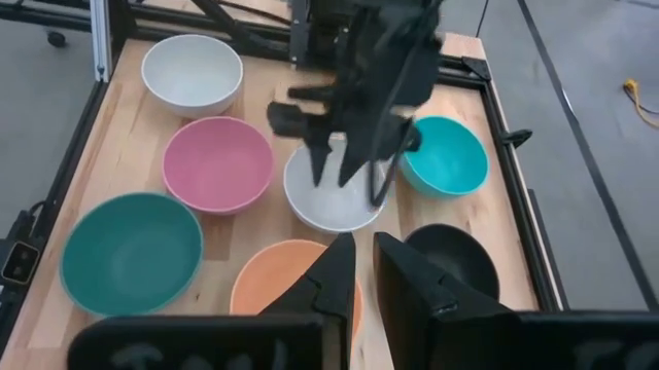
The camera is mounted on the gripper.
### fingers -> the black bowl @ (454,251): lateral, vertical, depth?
17.6 cm to the right, 21.2 cm down and 34.1 cm forward in the gripper frame.

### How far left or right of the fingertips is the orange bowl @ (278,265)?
From here, 7.8 cm to the left.

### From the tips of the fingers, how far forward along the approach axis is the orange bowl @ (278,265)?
27.0 cm more.

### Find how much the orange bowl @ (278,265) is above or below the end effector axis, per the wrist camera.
Estimate: 19.0 cm down.

